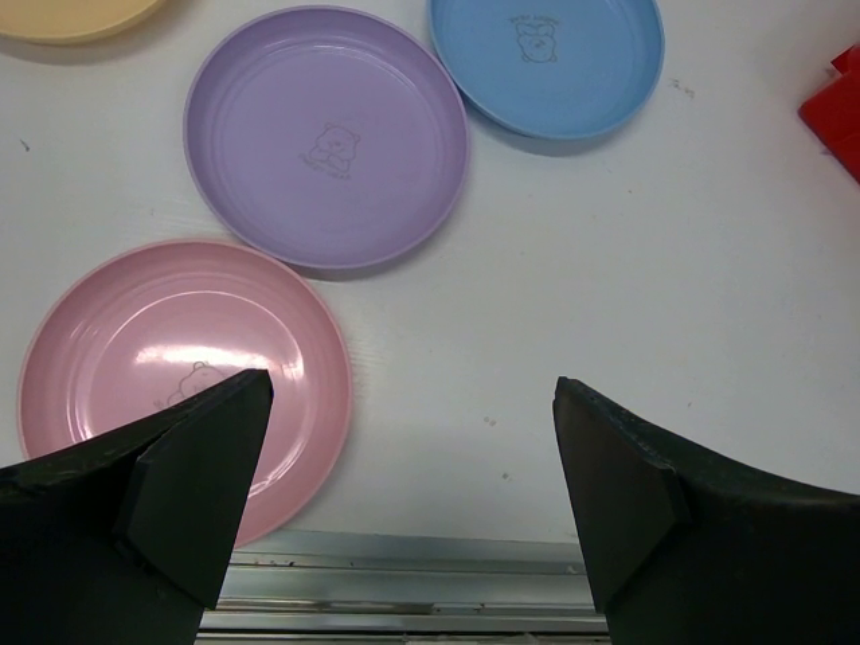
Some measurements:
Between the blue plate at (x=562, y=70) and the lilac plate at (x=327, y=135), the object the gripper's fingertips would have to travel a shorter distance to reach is the lilac plate.
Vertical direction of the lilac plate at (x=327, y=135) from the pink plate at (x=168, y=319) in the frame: up
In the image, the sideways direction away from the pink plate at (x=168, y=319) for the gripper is right.
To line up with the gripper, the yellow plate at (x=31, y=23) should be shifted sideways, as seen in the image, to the right.
